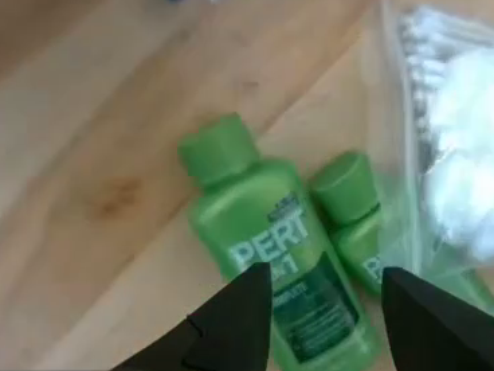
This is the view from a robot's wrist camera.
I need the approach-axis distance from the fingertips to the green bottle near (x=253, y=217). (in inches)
Approximately 0.9 inches.
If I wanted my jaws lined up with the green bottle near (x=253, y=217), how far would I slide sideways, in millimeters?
Looks like 20 millimeters left.
